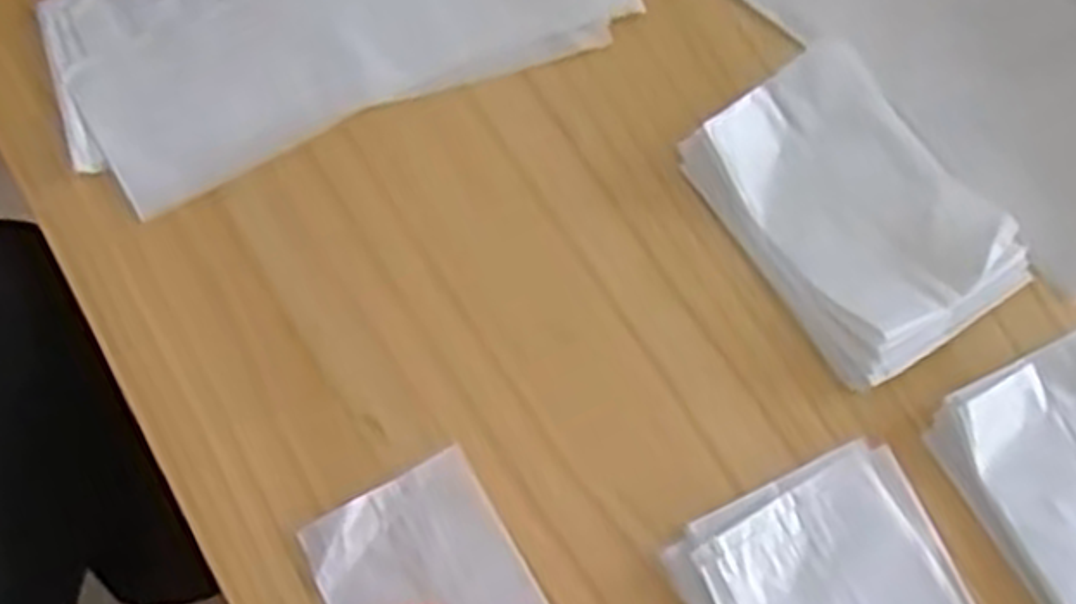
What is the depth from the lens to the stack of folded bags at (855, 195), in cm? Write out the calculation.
Edge pixels: (761, 84), (955, 338)
Real span across the view ≈ 13.4 cm
Apparent span = √((955 - 761)² + (338 - 84)²) = 320 px
Focal length ≈ 1270 px
Distance = focal length · real span / apparent span = 1270 · 13.4 / 320 = 53.2 cm
